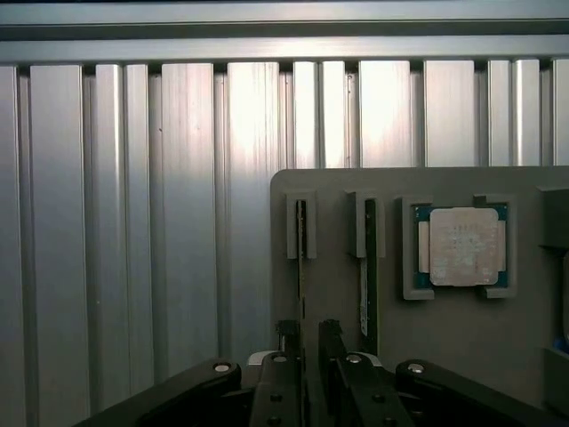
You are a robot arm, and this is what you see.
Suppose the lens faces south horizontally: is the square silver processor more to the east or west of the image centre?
West
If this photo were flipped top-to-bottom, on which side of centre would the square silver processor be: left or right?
Right
